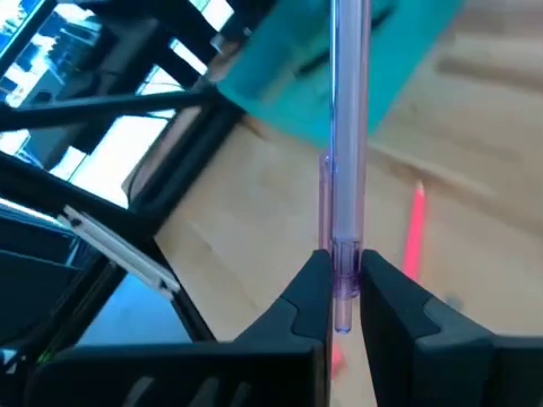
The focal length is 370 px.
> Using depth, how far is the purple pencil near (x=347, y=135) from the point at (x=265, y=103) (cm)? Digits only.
39.0
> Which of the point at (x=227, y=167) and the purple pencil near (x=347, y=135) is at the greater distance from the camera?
point at (x=227, y=167)
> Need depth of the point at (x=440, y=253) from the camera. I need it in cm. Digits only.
24.4
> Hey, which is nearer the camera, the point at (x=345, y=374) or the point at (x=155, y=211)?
point at (x=345, y=374)
